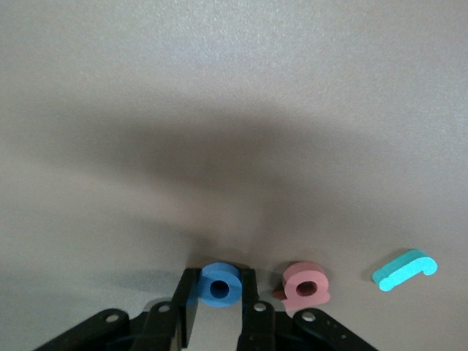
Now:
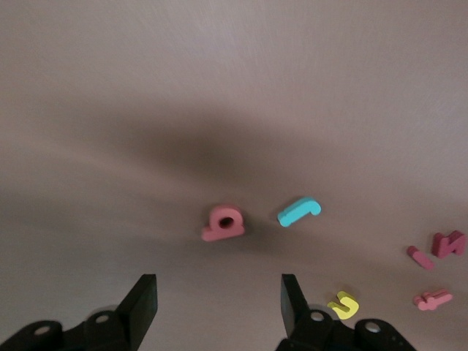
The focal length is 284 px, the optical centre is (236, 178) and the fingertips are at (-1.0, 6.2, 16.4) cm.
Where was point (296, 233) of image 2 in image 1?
[402, 300]
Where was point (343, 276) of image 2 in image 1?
out of view
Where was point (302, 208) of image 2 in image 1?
[411, 266]
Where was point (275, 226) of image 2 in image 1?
[372, 290]
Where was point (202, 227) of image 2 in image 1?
[272, 293]
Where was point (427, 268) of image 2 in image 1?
out of view
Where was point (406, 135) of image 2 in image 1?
out of view
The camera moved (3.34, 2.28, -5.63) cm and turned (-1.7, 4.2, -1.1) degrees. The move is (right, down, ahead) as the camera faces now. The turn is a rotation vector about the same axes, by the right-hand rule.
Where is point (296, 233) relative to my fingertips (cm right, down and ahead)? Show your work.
Same point in image 1: (402, 300)
Lens distortion: small
Without the rotation = (402, 300) rotated by (1.7, -4.2, 1.1) degrees = (371, 289)
Disparity in x = 371 - 296 = 75 px
Pixels from centre = 371 - 236 = 135 px
Depth = (focal length * move right - pixels from centre * move ahead) / disparity = (284 * 3.34 - 135 * (-5.63)) / 75 = (948.56 - (-760.05)) / 75 = 1708.61 / 75 = 22.8 cm
Right of the camera = (x - centre x) * depth / focal length = (296 - 236) * 22.8 / 284 = 4.8 cm
Down from the camera = (y - centre y) * depth / focal length = (233 - 178) * 22.8 / 284 = 4.4 cm
From the fingertips = (right, down, depth) - fingertips = (4.8, 4.4, 22.8) - (-1.0, 6.2, 16.4) = (5.8, -1.8, 6.4) cm
Would closing now pinch that exact spot? no
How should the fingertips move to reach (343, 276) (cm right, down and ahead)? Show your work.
Same point in image 1: out of view, so can't triangulate
Depth: about 25.4 cm
Right of the camera = (x - centre x) * depth / focal length = (343 - 236) * 25.4 / 284 = 9.6 cm
Down from the camera = (y - centre y) * depth / focal length = (276 - 178) * 25.4 / 284 = 8.8 cm
From the fingertips = (right, down, depth) - fingertips = (9.6, 8.8, 25.4) - (-1.0, 6.2, 16.4) = (10.6, 2.6, 9.0) cm
Would closing now pinch that exact spot? no
